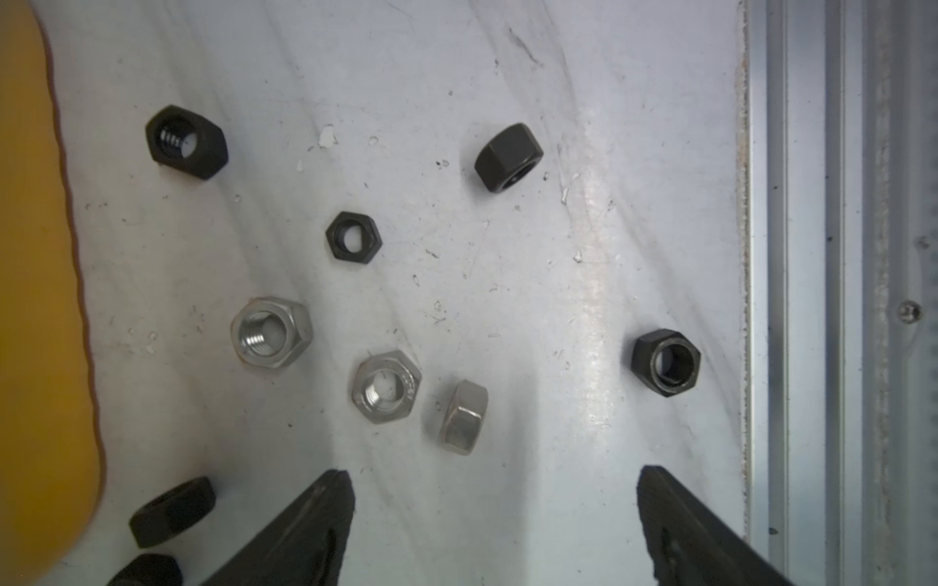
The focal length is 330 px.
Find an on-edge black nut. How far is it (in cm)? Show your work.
Pixel: (177, 127)
Edge pixels: (177, 169), (197, 114)
Span in the image = √((197 - 177)² + (169 - 114)²) = 59 px
True span ≈ 2.0 cm
Depth = focal length × true span / span in the image = 330 × 2.0 / 59 = 11.2 cm
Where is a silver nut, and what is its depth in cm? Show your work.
Pixel: (271, 328)
Edge pixels: (266, 367), (277, 298)
Span in the image = √((277 - 266)² + (367 - 298)²) = 70 px
True span ≈ 2.5 cm
Depth = focal length × true span / span in the image = 330 × 2.5 / 70 = 11.8 cm
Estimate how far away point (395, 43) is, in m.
0.132
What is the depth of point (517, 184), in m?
0.139
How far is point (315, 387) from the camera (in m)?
0.134
